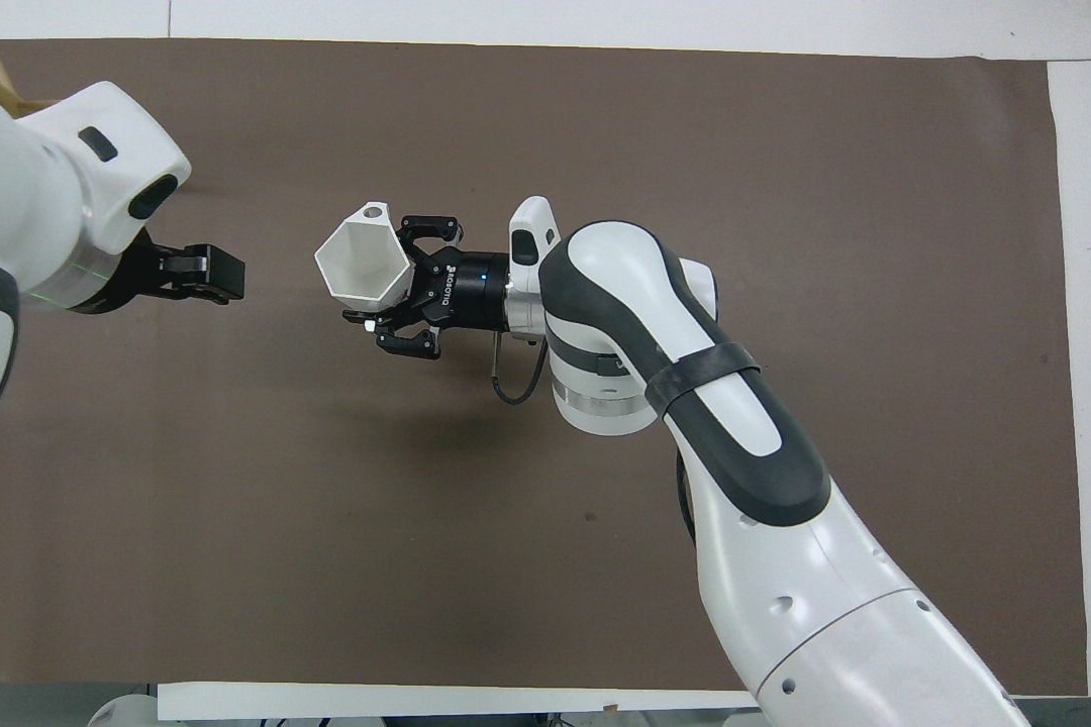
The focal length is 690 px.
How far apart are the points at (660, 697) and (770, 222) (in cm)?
59.9
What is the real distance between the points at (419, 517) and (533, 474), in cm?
14.9
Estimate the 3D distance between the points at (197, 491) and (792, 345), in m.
0.752
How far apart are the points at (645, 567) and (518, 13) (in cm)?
71.8
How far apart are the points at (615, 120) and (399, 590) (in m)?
0.646
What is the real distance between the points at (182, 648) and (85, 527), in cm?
18.6
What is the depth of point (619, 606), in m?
0.830
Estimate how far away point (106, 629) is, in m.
0.814
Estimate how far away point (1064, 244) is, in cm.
87.3
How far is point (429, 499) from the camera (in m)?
0.841
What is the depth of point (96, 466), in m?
0.838
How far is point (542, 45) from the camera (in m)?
0.886
